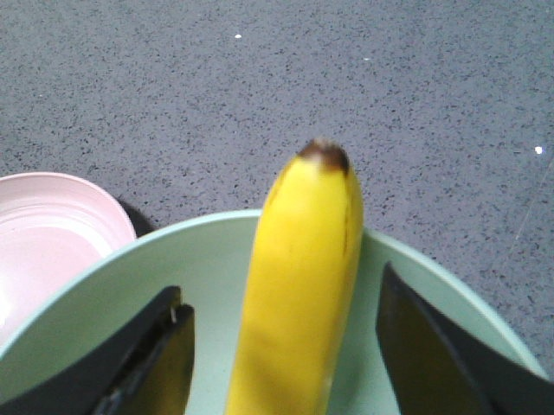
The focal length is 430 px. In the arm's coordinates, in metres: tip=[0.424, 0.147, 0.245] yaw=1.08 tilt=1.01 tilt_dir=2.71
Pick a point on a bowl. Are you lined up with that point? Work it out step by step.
Bowl: pixel (201, 254)
Spot straight below the gripper: (295, 350)
Offset right in the picture ≈ -0.038 m
Offset up in the picture ≈ 0.044 m
Picture right, in the arm's axes = (cos(yaw), sin(yaw)) = (cos(1.08), sin(1.08)) = (0.471, 0.882)
Picture up, in the arm's axes = (-sin(yaw), cos(yaw)) = (-0.882, 0.471)
Move = offset right × picture right + offset up × picture up = -0.038 × (0.471, 0.882) + 0.044 × (-0.882, 0.471) = (-0.057, -0.013) m
Goal = tip + move = (0.424, 0.147) + (-0.057, -0.013) = (0.367, 0.134) m
Length of the move = √((-0.057)² + (-0.013)²) = 0.058 m
Lined up (within 0.02 m)? 0.058 ≥ 0.02, so no
